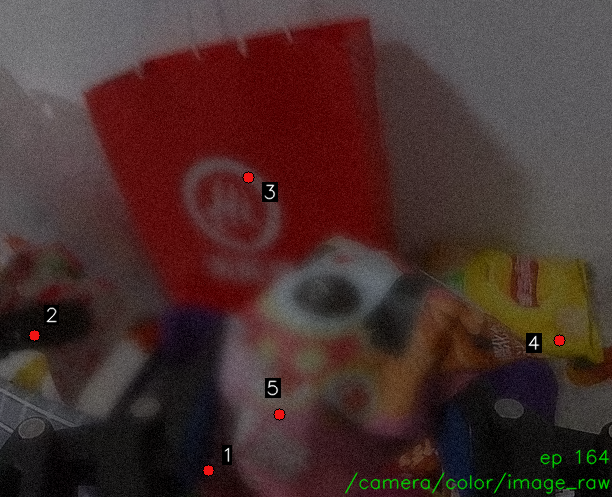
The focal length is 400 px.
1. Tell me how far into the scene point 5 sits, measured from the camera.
Roughly 7.4 centimetres
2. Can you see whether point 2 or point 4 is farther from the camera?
Point 4
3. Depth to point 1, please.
Roughly 7.8 centimetres
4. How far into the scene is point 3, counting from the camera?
Roughly 28.3 centimetres
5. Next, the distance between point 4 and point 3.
Roughly 29.0 centimetres
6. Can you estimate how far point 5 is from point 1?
Roughly 2.5 centimetres
